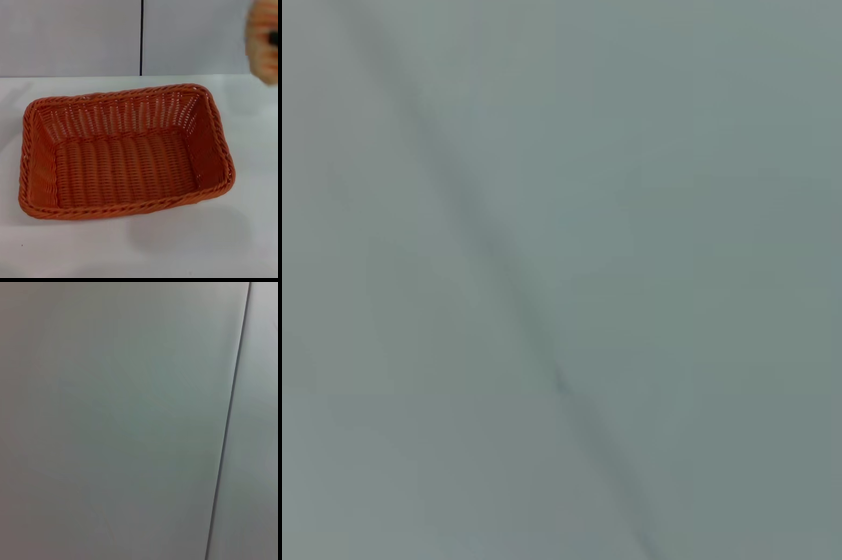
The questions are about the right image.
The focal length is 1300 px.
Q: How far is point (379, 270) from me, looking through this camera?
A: 0.401 m.
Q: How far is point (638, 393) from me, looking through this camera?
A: 0.349 m.
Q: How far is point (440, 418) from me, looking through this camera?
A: 0.424 m.
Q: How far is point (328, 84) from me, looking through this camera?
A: 0.366 m.
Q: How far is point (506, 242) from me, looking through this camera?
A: 0.353 m.
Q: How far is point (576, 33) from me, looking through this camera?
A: 0.296 m.
